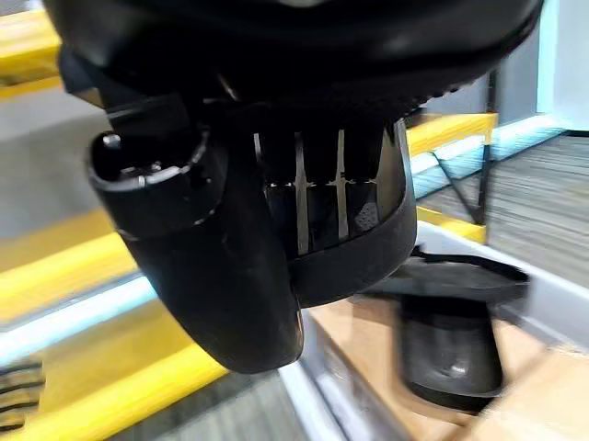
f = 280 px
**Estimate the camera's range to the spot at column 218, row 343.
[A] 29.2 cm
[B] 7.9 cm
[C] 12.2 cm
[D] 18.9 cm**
B

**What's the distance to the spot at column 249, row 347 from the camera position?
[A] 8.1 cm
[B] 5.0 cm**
A

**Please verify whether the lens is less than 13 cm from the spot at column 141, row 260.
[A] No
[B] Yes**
B

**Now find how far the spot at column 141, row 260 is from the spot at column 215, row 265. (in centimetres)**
1.8 cm

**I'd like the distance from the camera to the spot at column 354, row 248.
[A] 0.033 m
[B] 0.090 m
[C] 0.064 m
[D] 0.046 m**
B

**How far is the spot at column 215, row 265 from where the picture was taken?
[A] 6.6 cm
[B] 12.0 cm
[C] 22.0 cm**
A

